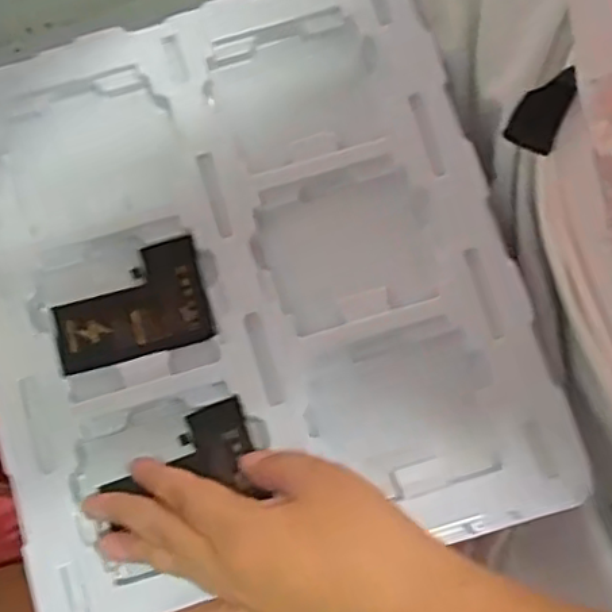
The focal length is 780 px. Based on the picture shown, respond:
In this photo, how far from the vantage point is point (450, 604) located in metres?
0.287

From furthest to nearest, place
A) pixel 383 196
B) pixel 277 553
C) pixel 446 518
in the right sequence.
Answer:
1. pixel 383 196
2. pixel 446 518
3. pixel 277 553

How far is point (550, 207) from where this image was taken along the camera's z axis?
40.5cm

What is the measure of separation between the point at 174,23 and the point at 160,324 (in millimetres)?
172

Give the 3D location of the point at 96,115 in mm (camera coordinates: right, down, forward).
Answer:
(-118, -107, 443)

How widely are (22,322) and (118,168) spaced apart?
99 mm

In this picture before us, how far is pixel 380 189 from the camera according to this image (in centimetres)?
42.8

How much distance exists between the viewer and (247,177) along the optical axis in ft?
1.392

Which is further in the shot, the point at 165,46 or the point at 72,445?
the point at 165,46

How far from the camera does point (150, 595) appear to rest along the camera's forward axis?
1.213 feet

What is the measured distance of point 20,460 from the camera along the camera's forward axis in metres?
0.383

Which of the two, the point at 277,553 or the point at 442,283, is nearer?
the point at 277,553

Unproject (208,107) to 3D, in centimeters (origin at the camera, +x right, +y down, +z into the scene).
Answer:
(-5.4, -11.0, 43.9)

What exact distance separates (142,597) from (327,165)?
0.242 m

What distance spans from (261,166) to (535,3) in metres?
0.167

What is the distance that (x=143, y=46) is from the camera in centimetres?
44.4

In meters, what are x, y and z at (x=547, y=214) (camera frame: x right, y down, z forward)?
(0.123, -0.046, 0.408)

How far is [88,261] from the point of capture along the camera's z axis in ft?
1.365

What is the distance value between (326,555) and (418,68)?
0.892 ft

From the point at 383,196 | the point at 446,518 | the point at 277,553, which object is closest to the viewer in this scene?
the point at 277,553

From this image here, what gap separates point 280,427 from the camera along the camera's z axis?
0.396 m

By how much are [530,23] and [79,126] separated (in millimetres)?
250

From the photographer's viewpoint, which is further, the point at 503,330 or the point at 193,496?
the point at 503,330
